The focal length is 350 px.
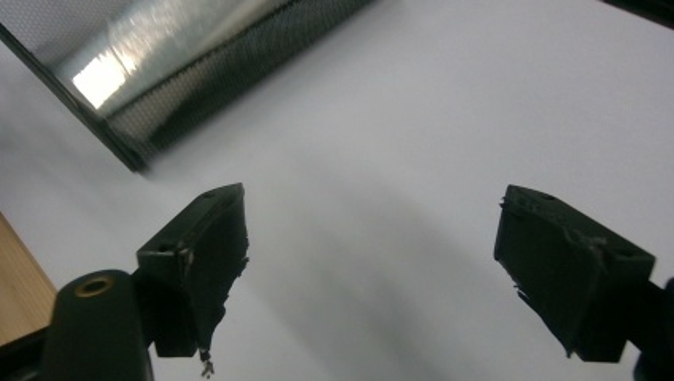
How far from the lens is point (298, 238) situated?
0.220 meters

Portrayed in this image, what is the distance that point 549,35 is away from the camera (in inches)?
12.82

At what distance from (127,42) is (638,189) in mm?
353

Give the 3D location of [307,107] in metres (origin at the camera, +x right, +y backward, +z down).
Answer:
(-0.023, -0.275, -0.066)

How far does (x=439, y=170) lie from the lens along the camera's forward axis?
248mm

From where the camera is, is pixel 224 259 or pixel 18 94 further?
pixel 18 94

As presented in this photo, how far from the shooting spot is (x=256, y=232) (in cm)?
22.2

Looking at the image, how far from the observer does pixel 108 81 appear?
0.197 metres

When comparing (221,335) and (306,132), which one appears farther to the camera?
(306,132)

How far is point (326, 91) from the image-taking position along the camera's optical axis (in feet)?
0.930

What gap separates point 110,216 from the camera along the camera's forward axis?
22.5 cm

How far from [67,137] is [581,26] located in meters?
0.460

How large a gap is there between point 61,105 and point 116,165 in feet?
0.270

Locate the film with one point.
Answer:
(120, 64)

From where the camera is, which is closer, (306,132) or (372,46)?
(306,132)

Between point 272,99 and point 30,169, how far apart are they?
178 millimetres

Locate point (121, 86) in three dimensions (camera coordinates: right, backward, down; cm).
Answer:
(-12.3, -19.7, -6.0)

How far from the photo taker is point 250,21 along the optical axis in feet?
0.748
